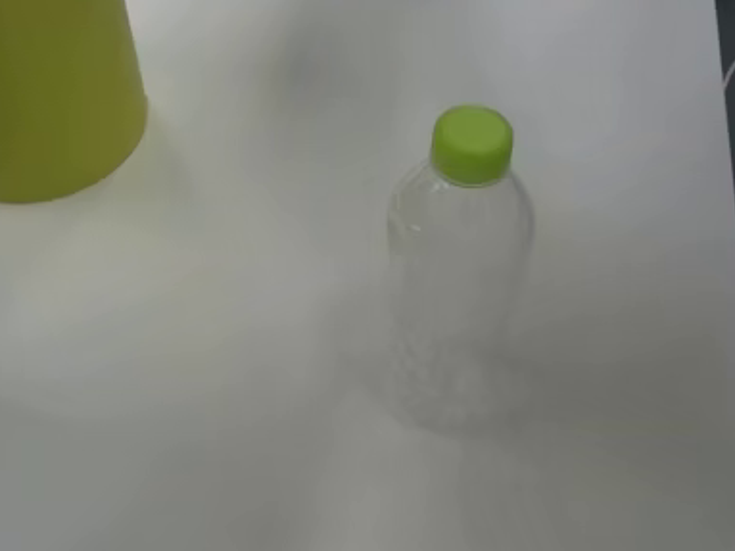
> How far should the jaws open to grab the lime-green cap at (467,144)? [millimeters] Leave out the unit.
30
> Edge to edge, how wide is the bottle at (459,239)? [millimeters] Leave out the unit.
62
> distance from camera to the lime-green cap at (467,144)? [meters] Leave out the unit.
0.282
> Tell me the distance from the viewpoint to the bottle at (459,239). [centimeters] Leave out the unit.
31.1
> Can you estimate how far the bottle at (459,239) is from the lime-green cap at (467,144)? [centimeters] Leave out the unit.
4.2
